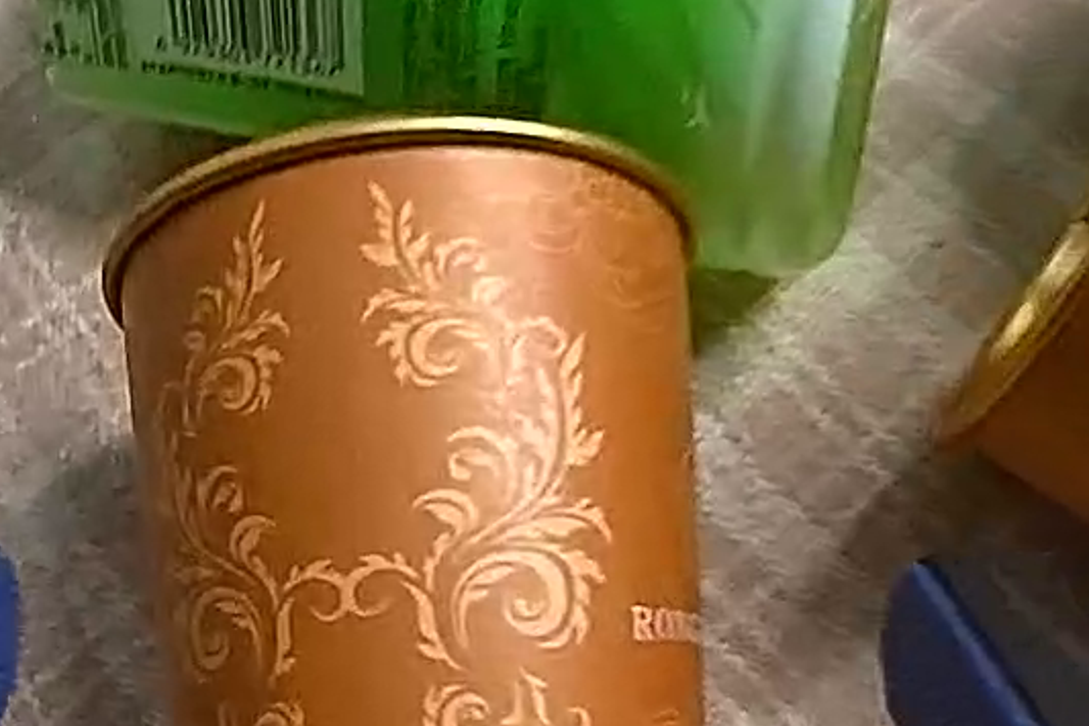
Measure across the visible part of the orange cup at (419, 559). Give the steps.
Actual span ≈ 5.6 cm
Edges: (155, 572), (698, 546)
Apparent span = √((698 − 155)² + (572 − 546)²) = 544 px
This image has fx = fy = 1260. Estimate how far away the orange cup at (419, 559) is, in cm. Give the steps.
Distance from the camera = focal length × actual span ÷ apparent span = 1260 × 5.6 ÷ 544 = 13.0 cm
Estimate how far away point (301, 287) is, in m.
0.124
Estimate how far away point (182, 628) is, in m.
0.122
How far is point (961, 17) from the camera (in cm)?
21.0
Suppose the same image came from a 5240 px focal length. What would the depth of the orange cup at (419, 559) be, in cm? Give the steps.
Distance from the camera = focal length × actual span ÷ apparent span = 5240 × 5.6 ÷ 544 = 53.9 cm
